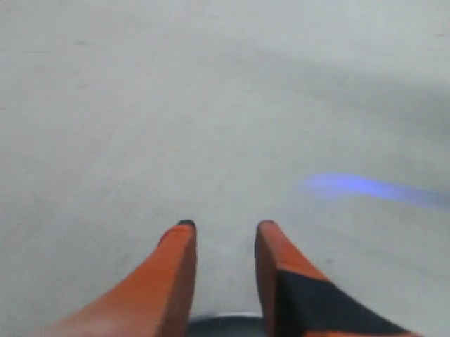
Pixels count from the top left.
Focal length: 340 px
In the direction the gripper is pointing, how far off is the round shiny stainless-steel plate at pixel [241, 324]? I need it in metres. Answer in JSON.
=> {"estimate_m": 0.084}
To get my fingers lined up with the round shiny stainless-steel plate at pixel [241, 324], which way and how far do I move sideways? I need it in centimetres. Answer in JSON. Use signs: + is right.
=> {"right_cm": 1.0}
